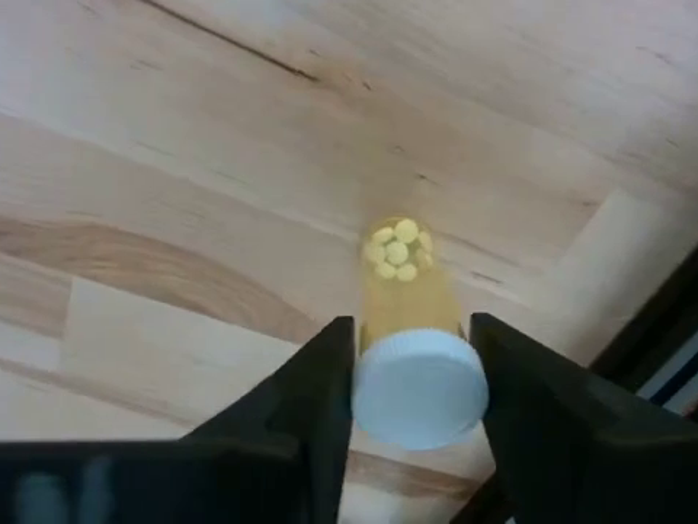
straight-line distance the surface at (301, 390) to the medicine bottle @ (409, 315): 34mm
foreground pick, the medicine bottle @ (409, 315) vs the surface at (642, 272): the medicine bottle @ (409, 315)
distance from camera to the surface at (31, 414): 191mm
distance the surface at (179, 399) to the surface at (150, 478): 161mm
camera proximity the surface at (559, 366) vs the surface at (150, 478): the surface at (150, 478)
